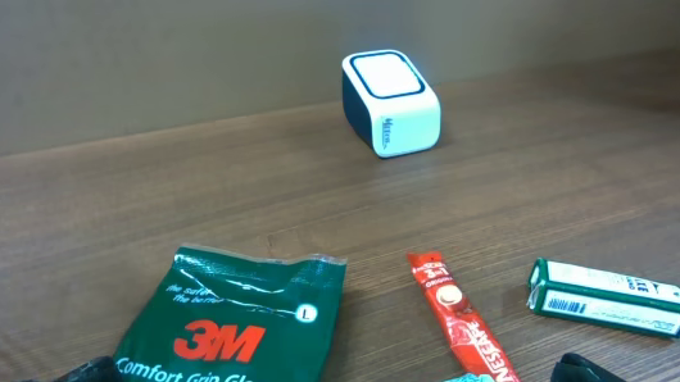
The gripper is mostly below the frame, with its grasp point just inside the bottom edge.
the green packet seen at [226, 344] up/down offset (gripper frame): down by 10.7 centimetres
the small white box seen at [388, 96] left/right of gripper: right
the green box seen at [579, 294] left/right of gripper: right
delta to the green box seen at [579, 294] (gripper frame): right by 16.3 centimetres, down by 9.0 centimetres, forward by 16.4 centimetres
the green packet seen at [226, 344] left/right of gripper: left
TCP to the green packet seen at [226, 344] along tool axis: 13.3 centimetres
